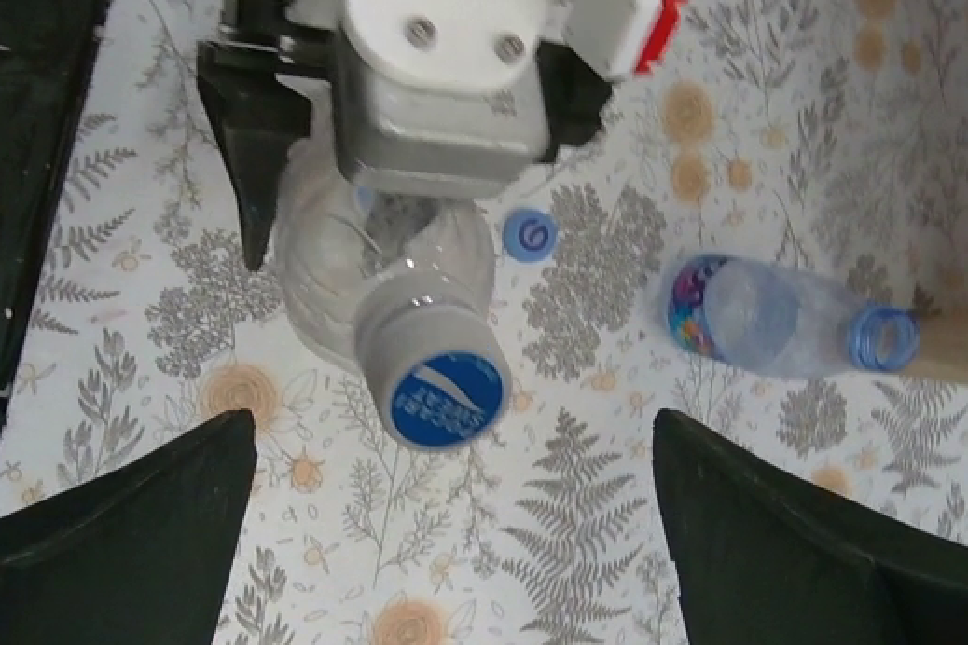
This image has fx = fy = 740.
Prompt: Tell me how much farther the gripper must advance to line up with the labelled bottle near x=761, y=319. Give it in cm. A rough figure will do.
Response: 16 centimetres

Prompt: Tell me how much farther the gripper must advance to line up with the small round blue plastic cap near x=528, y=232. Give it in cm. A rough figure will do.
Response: 24 centimetres

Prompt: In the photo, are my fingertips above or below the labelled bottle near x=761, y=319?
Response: Below

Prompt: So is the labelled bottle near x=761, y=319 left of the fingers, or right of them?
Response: Right

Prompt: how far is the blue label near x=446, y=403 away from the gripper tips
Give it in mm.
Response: 5 millimetres

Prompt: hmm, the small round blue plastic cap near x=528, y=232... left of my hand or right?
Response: Right

